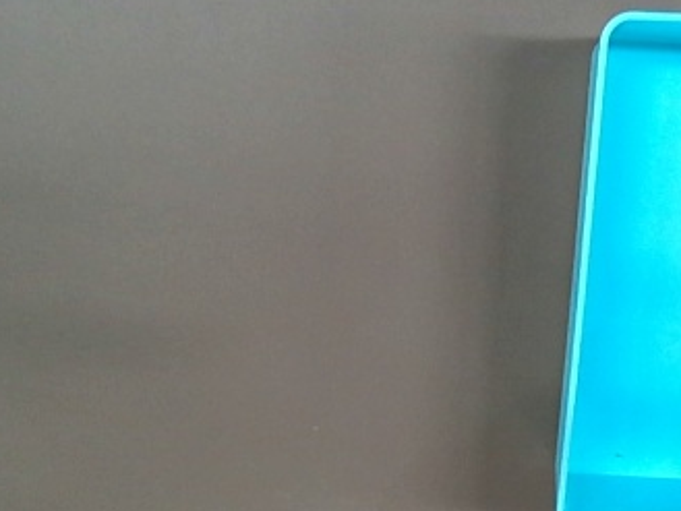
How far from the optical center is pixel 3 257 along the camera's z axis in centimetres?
59.2

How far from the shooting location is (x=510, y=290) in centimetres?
53.5

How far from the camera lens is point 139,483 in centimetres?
61.8

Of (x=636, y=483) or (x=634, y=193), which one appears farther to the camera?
(x=636, y=483)

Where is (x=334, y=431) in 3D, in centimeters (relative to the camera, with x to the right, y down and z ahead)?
(-0.4, 12.8, 58.1)

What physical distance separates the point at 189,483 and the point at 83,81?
0.957ft

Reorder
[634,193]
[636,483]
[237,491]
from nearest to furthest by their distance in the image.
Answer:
[634,193] → [636,483] → [237,491]

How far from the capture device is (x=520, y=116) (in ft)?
1.671

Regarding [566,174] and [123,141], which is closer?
[566,174]

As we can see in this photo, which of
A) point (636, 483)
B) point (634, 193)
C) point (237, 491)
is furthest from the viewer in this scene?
point (237, 491)

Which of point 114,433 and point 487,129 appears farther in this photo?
point 114,433

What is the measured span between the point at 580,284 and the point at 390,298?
16.4 cm

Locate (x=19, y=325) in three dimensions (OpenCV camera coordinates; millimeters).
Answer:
(-225, 52, 603)

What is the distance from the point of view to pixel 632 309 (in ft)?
1.714

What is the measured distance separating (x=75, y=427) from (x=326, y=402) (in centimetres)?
18.9

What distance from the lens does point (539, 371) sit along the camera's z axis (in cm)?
54.4

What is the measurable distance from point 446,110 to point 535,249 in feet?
0.353

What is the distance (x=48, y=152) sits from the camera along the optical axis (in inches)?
22.38

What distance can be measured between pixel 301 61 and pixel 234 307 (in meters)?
0.172

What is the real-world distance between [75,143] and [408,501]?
33.9 centimetres

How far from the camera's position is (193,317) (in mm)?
579

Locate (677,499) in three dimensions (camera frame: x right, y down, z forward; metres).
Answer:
(0.232, 0.168, 0.515)

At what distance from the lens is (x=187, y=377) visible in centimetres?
59.1
